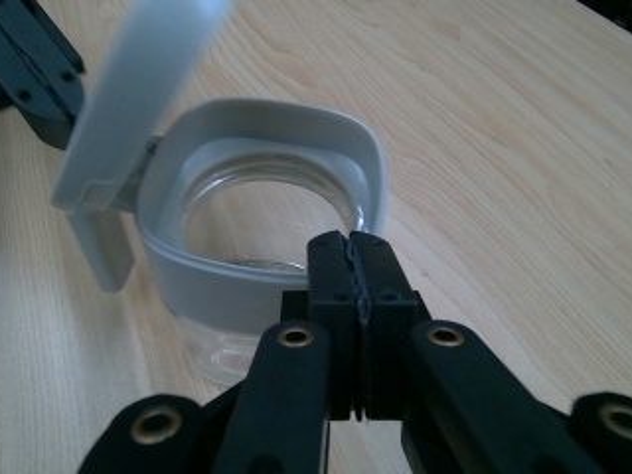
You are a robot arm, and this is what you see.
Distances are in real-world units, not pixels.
The segment joining pixel (236,135) and pixel (423,433) has a length of 4.9 inches.
The z-distance from the camera to pixel (423,433) is 2.8 inches.
Along the camera's viewing axis, pixel (583,184) is 11.5 inches out.
Between pixel (236,135) and pixel (324,222), the one that comes first in depth is pixel (236,135).
The depth of pixel (615,160) is 12.2 inches.
In this photo, of pixel (105,447) and pixel (567,174), the one closer to the camera is pixel (105,447).
The 3D distance between pixel (105,447) and pixel (324,222) comes to 8.1 inches.
